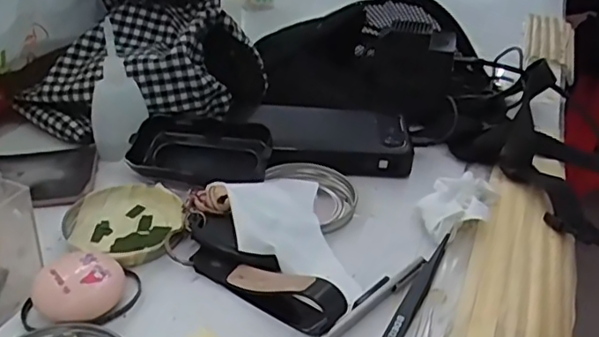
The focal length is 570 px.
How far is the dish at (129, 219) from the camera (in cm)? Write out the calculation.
Edge pixels: (61, 225), (183, 225)
Actual size ≈ 8.4 cm
Apparent size = 183 − 61 = 122 px
Depth = focal length × actual size / apparent size = 570 × 8.4 / 122 = 39.2 cm
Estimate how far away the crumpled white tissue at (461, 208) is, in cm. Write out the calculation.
Edge pixels: (424, 226), (490, 185)
Actual size ≈ 5.6 cm
Apparent size = √((490 − 424)² + (226 − 185)²) = 78 px
Depth = focal length × actual size / apparent size = 570 × 5.6 / 78 = 40.9 cm
